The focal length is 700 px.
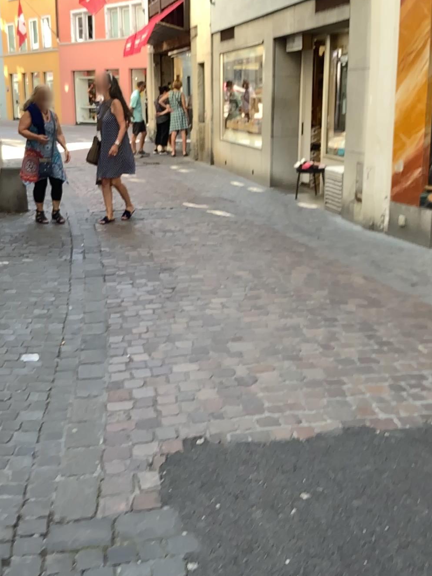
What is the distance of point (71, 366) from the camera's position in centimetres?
366

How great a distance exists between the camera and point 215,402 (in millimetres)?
3201

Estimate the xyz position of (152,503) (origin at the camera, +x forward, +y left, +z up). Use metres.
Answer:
(2.45, 0.21, -0.74)

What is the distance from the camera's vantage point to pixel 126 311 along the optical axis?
4.55m

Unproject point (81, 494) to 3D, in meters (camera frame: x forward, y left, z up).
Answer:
(2.51, 0.47, -0.72)

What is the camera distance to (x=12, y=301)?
4731 mm

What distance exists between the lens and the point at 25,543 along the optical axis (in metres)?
2.25

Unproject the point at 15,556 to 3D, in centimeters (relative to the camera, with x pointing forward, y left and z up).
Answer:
(219, 61, -82)

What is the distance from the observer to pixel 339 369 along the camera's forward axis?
3.58m

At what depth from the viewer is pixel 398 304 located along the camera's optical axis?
15.4 ft

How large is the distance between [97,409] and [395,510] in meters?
1.38

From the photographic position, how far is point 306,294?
4.90m

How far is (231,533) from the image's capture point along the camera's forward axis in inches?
89.7

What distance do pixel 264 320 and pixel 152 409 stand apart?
4.49 ft
